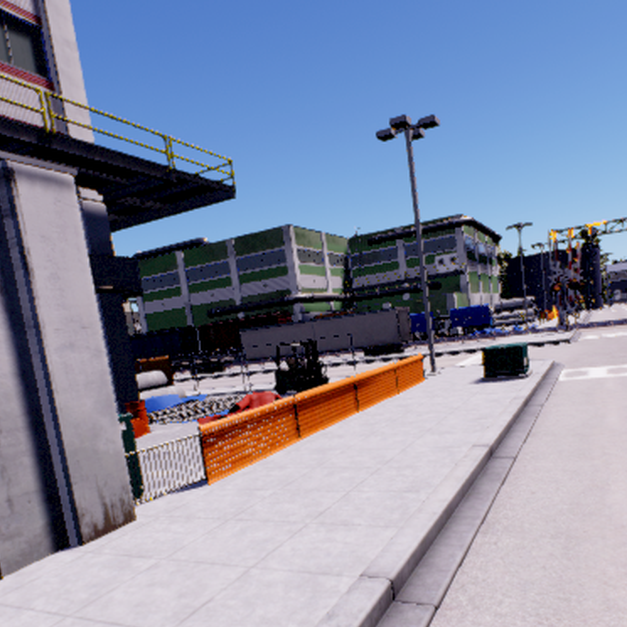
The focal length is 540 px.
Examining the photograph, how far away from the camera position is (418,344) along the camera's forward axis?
4843cm

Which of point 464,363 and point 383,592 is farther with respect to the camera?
point 464,363

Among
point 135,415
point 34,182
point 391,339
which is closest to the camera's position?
point 34,182

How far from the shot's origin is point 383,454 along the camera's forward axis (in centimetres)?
957

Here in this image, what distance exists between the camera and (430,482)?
744cm

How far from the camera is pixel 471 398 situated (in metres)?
14.6

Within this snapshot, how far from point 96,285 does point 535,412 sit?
12.6 meters

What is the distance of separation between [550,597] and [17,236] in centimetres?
715

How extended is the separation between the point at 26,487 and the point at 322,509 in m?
3.71

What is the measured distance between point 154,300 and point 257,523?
232 feet

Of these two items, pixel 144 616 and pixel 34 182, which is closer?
pixel 144 616

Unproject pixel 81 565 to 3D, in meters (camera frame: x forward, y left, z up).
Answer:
(6.16, 2.74, -3.00)

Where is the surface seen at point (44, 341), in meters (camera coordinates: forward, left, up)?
(7.00, 3.35, -0.40)

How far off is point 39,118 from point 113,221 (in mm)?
5106

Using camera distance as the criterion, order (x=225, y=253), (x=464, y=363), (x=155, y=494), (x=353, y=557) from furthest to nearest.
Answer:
(x=225, y=253) > (x=464, y=363) > (x=155, y=494) > (x=353, y=557)

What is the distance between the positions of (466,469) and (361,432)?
4.35 metres

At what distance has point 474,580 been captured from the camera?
4898 millimetres

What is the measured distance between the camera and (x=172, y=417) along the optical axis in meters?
18.1

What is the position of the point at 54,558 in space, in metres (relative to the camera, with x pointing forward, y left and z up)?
(6.52, 3.22, -3.08)

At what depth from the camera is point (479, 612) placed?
4316mm

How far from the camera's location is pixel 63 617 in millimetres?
4867

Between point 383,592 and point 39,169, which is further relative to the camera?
point 39,169

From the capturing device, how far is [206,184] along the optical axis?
61.8ft
